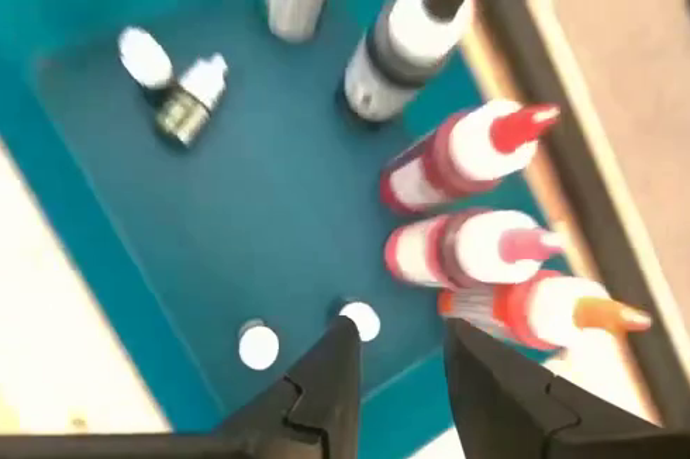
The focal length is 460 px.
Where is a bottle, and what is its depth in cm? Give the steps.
Position in the image: (456, 164)
Edges: (448, 120), (492, 187)
Size in the image = √((492 − 448)² + (187 − 120)²) = 80 px
True size ≈ 3.3 cm
Depth = focal length × true size / size in the image = 460 × 3.3 / 80 = 19.0 cm
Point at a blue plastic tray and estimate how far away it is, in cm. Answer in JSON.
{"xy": [221, 234], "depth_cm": 24.0}
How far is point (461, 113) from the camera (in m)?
0.190
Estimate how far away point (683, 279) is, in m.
1.320
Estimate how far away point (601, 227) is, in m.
0.295
